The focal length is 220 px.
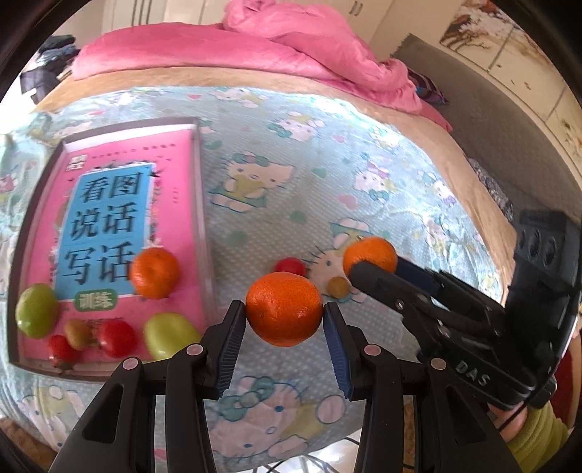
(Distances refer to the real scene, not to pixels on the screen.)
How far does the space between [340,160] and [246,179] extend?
180 mm

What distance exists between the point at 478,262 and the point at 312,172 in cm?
38.2

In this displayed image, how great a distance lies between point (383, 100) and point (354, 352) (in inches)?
37.83

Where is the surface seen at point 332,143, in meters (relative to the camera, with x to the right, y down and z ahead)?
(0.085, -0.198, 0.380)

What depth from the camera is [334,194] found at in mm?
306

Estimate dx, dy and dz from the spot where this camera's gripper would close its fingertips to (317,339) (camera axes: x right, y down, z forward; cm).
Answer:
(2.9, 5.0, 6.7)

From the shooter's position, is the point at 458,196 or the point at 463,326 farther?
the point at 458,196

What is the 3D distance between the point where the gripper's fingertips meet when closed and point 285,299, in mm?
25

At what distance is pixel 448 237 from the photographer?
1.191 ft

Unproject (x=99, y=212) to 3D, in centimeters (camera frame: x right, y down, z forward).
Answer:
(-20.1, -4.0, 17.6)

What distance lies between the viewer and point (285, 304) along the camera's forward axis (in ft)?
0.35

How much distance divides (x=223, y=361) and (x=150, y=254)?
11.6cm

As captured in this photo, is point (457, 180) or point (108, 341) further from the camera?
point (457, 180)

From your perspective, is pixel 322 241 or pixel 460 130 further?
pixel 460 130

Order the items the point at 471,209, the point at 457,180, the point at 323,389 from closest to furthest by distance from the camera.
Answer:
the point at 323,389 → the point at 471,209 → the point at 457,180

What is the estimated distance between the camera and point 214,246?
21.1 centimetres

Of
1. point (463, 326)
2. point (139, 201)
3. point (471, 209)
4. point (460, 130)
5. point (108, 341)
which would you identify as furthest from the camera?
point (460, 130)

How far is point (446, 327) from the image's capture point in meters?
0.08

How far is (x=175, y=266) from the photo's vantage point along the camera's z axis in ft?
0.52

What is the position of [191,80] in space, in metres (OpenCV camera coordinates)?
(-0.220, -0.388, 0.374)

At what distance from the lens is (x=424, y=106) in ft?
3.35

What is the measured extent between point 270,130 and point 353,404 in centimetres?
40.0

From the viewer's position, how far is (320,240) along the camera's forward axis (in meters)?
0.26

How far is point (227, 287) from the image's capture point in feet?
0.65

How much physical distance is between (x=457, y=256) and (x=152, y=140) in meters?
0.54

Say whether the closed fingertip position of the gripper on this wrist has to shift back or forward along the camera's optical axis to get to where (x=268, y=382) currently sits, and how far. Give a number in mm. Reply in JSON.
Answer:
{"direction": "forward", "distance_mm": 34}

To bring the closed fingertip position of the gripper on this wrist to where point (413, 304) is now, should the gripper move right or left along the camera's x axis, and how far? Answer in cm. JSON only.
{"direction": "right", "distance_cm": 6.8}
